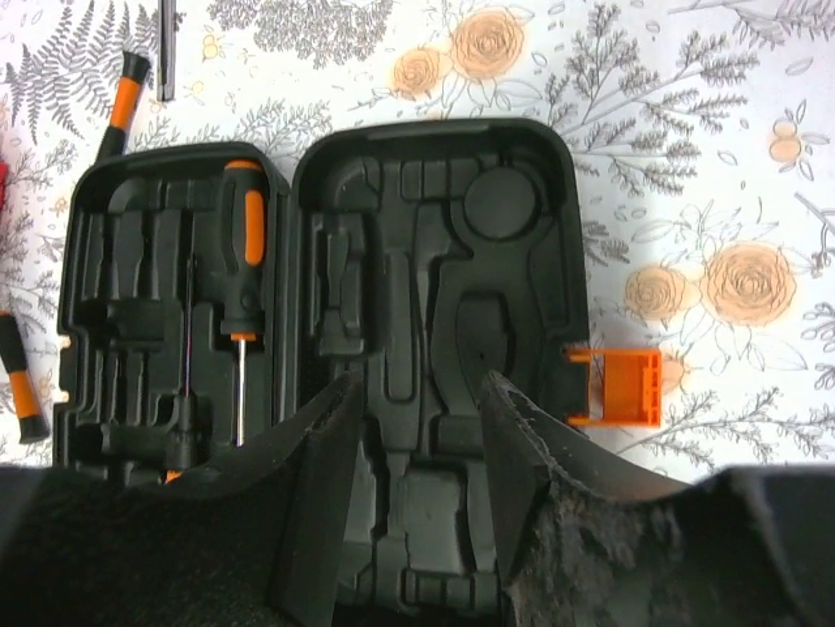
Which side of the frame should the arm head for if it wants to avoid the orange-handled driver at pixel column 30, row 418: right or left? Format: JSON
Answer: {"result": "right"}
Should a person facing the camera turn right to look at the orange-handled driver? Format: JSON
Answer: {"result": "yes"}
